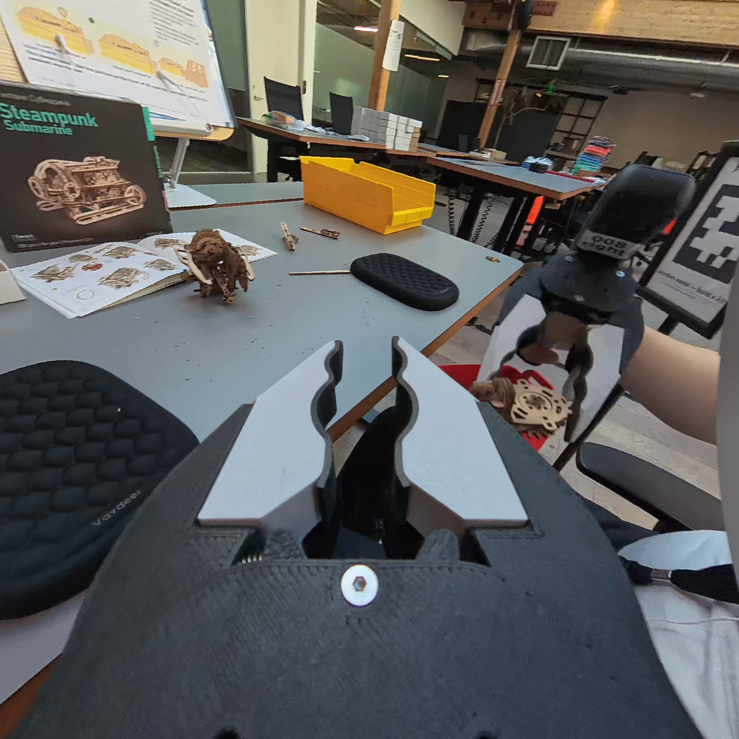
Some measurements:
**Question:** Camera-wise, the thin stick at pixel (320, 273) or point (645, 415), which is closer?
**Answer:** thin stick at pixel (320, 273)

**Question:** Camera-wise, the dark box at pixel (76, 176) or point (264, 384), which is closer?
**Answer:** point (264, 384)

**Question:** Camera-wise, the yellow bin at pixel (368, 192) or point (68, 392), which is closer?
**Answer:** point (68, 392)

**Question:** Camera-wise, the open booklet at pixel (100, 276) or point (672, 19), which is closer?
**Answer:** open booklet at pixel (100, 276)

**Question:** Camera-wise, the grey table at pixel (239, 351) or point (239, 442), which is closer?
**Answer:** point (239, 442)

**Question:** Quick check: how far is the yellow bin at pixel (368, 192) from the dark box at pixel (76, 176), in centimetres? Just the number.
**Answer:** 50.2

